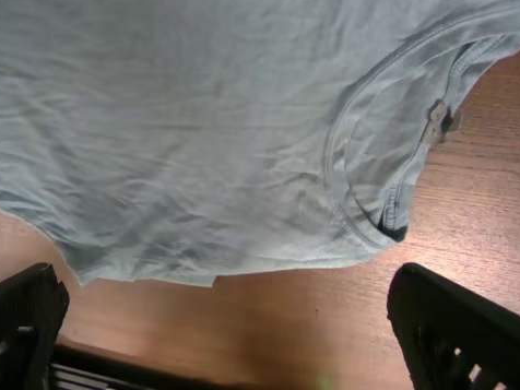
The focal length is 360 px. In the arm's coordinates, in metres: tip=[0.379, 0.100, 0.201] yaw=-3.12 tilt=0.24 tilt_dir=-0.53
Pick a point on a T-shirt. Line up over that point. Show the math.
T-shirt: at (196, 129)
Where the gripper would land: (278, 157)
Gap right in the image ≈ -0.071 m
Gap up in the image ≈ 0.022 m
Image right, in the arm's axes = (cos(yaw), sin(yaw)) = (cos(-3.12), sin(-3.12)) = (-1.000, -0.022)
Image up, in the arm's axes = (-sin(yaw), cos(yaw)) = (0.022, -1.000)
Move = gap right * image right + gap up * image up = -0.071 * (-1.000, -0.022) + 0.022 * (0.022, -1.000) = (0.071, -0.020) m
New position = tip + move = (0.379, 0.100) + (0.071, -0.020) = (0.450, 0.080) m
Length of the move = sqrt(0.071^2 + (-0.020)^2) = 0.074 m
Already lined up (within 0.02 m)? 0.074 >= 0.02, so no
